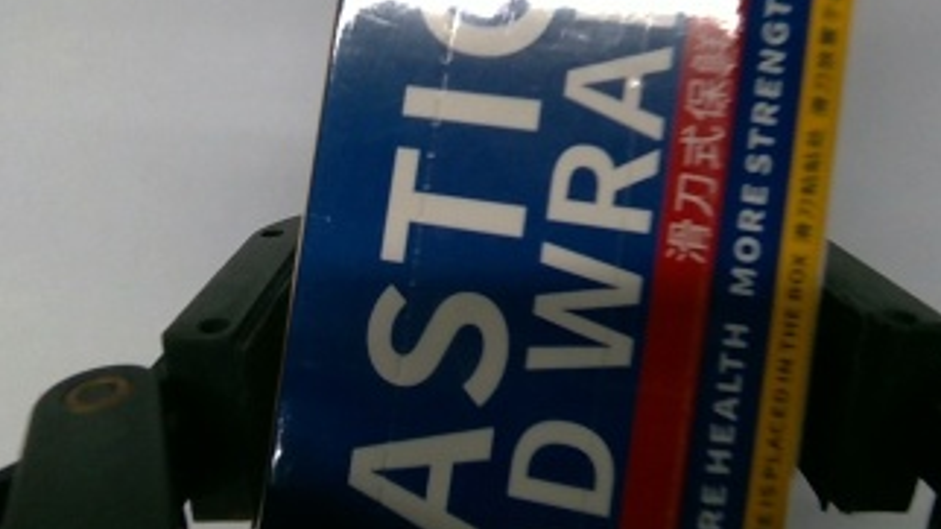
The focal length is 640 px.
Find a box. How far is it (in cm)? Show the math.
Location: (565, 241)
Opposite edges: (313, 180), (821, 238)
Span in pixels = √((821 − 313)² + (238 − 180)²) = 511 px
Physical span ≈ 4.6 cm
Distance = focal length × physical span / span in pixels = 640 × 4.6 / 511 = 5.8 cm
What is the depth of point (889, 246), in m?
0.116
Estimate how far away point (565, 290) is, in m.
0.061
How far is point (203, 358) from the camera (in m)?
0.062
